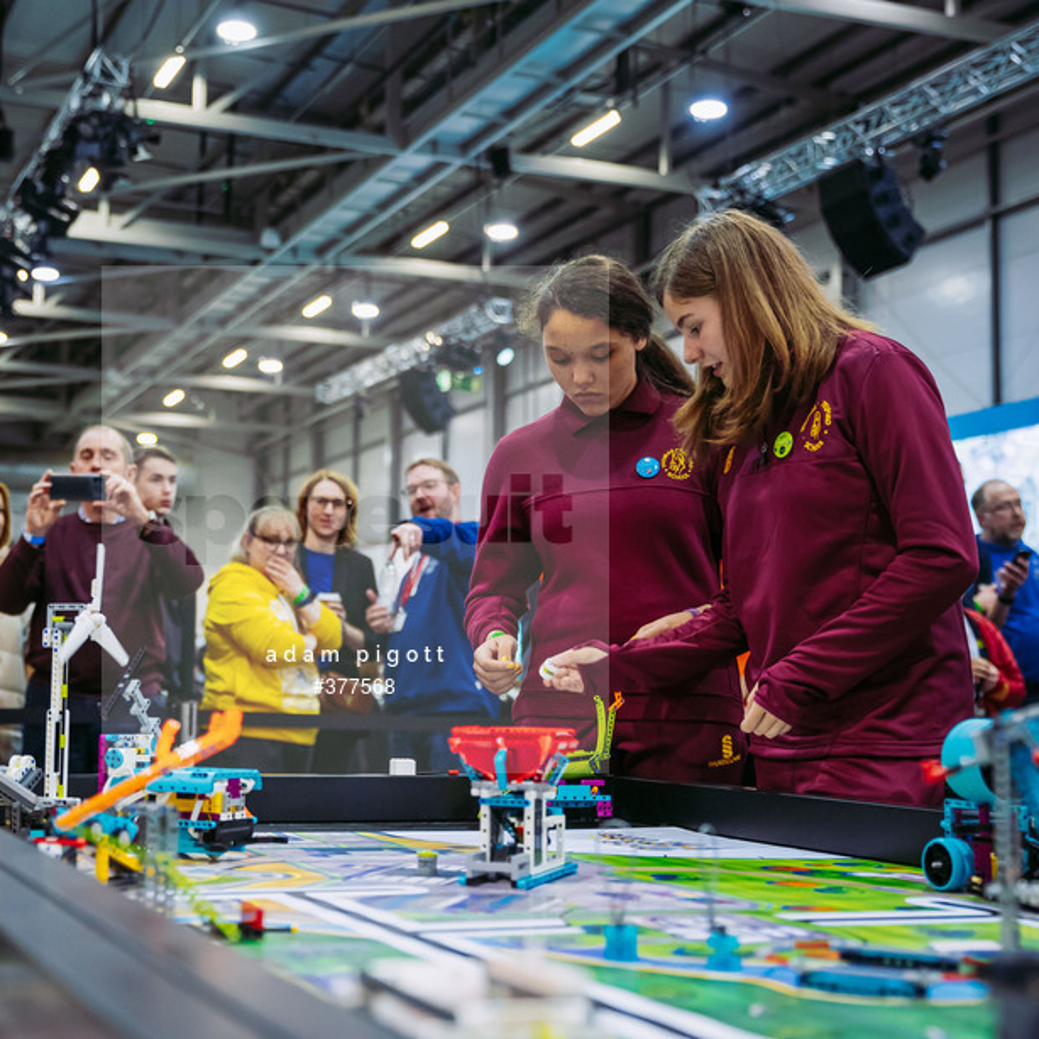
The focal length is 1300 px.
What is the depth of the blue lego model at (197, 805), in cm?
155.3
